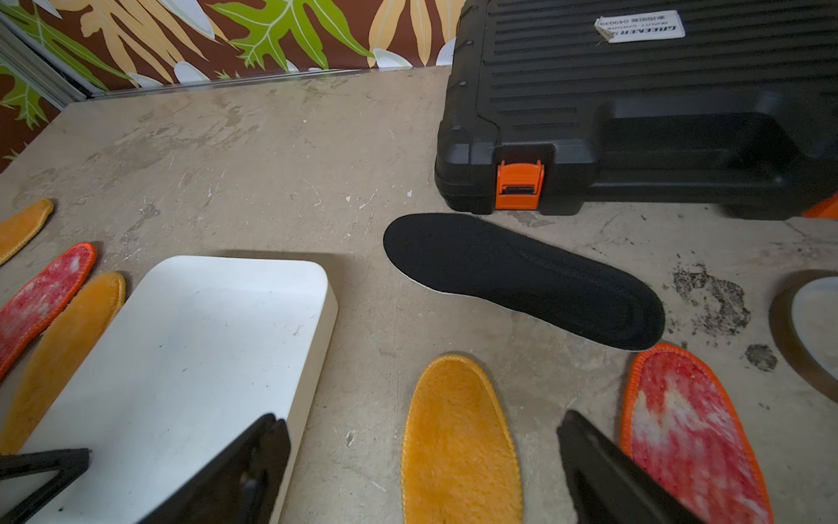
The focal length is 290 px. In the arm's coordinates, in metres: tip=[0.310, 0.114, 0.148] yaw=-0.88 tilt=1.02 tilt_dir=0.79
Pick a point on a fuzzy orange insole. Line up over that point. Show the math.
Fuzzy orange insole: at (461, 475)
Spot straight below the gripper: (449, 442)
Offset right in the picture ≈ 0.007 m
Offset up in the picture ≈ -0.018 m
Picture right, in the arm's axes = (cos(yaw), sin(yaw)) = (cos(-0.88), sin(-0.88)) = (0.637, -0.771)
Picture up, in the arm's axes = (-sin(yaw), cos(yaw)) = (0.771, 0.637)
Move = offset right × picture right + offset up × picture up = 0.007 × (0.637, -0.771) + (-0.018) × (0.771, 0.637) = (-0.009, -0.017) m
Target = tip + move = (0.310, 0.114) + (-0.009, -0.017) = (0.301, 0.097) m
Distance to move = √((-0.009)² + (-0.017)²) = 0.019 m
Already lined up (within 0.02 m)? 0.019 < 0.02, so yes
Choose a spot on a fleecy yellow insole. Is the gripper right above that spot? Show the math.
Fleecy yellow insole: at (74, 332)
Spot straight below the gripper: (449, 442)
Offset right in the picture ≈ -0.376 m
Offset up in the picture ≈ 0.089 m
Picture right, in the arm's axes = (cos(yaw), sin(yaw)) = (cos(-0.88), sin(-0.88)) = (0.637, -0.771)
Picture up, in the arm's axes = (-sin(yaw), cos(yaw)) = (0.771, 0.637)
Move = offset right × picture right + offset up × picture up = -0.376 × (0.637, -0.771) + 0.089 × (0.771, 0.637) = (-0.171, 0.347) m
Target = tip + move = (0.310, 0.114) + (-0.171, 0.347) = (0.139, 0.461) m
Distance to move = √((-0.171)² + 0.347²) = 0.387 m
Lined up (within 0.02 m)? 0.387 ≥ 0.02, so no
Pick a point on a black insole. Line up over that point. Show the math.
Black insole: at (461, 255)
Spot straight below the gripper: (449, 442)
Offset right in the picture ≈ 0.019 m
Offset up in the picture ≈ 0.140 m
Picture right, in the arm's axes = (cos(yaw), sin(yaw)) = (cos(-0.88), sin(-0.88)) = (0.637, -0.771)
Picture up, in the arm's axes = (-sin(yaw), cos(yaw)) = (0.771, 0.637)
Move = offset right × picture right + offset up × picture up = 0.019 × (0.637, -0.771) + 0.140 × (0.771, 0.637) = (0.120, 0.075) m
Target = tip + move = (0.310, 0.114) + (0.120, 0.075) = (0.430, 0.189) m
Distance to move = √(0.120² + 0.075²) = 0.142 m
Already lined up (within 0.02 m)? 0.142 ≥ 0.02, so no
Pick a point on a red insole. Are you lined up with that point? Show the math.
Red insole: at (682, 437)
Spot straight below the gripper: (449, 442)
Offset right in the picture ≈ 0.152 m
Offset up in the picture ≈ 0.003 m
Picture right, in the arm's axes = (cos(yaw), sin(yaw)) = (cos(-0.88), sin(-0.88)) = (0.637, -0.771)
Picture up, in the arm's axes = (-sin(yaw), cos(yaw)) = (0.771, 0.637)
Move = offset right × picture right + offset up × picture up = 0.152 × (0.637, -0.771) + 0.003 × (0.771, 0.637) = (0.099, -0.115) m
Target = tip + move = (0.310, 0.114) + (0.099, -0.115) = (0.409, -0.001) m
Distance to move = √(0.099² + (-0.115)²) = 0.152 m
Lined up (within 0.02 m)? 0.152 ≥ 0.02, so no
